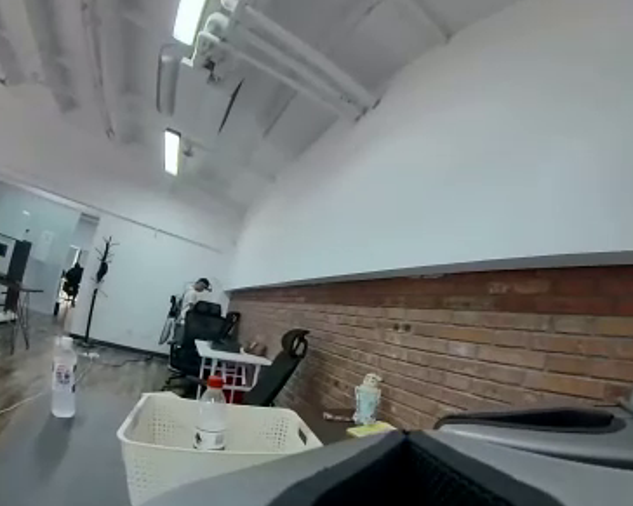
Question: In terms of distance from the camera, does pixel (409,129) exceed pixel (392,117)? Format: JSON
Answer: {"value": false}

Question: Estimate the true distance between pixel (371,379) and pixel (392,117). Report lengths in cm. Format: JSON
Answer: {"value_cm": 157.7}

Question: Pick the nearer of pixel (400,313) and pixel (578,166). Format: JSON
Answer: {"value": "pixel (578,166)"}

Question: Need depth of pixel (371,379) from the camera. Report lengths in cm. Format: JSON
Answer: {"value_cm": 98.3}

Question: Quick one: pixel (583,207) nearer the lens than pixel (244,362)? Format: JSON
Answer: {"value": true}

